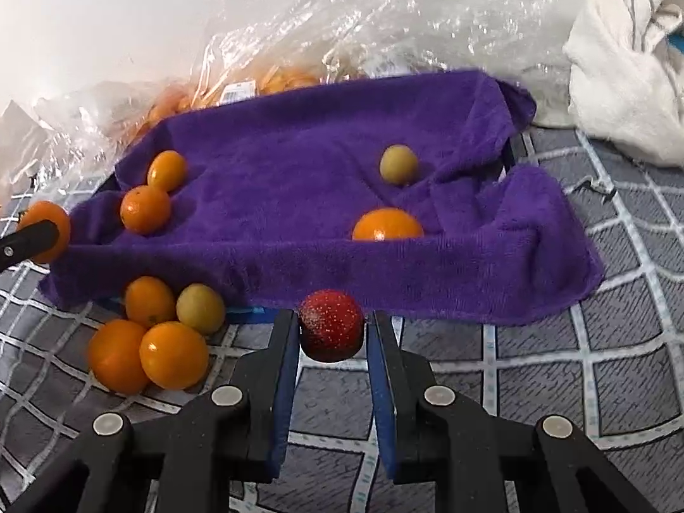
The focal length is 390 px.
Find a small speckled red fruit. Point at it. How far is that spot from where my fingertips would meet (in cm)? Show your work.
Where the fingertips would meet: pixel (336, 330), depth: about 12.9 cm
Small speckled red fruit: pixel (329, 326), depth: about 11.5 cm
Ahead = object depth - fingertip depth = 11.5 - 12.9 = -1.4 cm
Right of the fingertips: about -0.2 cm
Down from the fingertips: about -0.5 cm
Total distance = sqrt(ahead^2 + right^2 + down^2) = sqrt((-1.4)^2 + (-0.2)^2 + (-0.5)^2) = 1.5 cm
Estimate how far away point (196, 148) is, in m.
0.37
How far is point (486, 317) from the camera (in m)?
0.16
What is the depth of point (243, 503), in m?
0.12
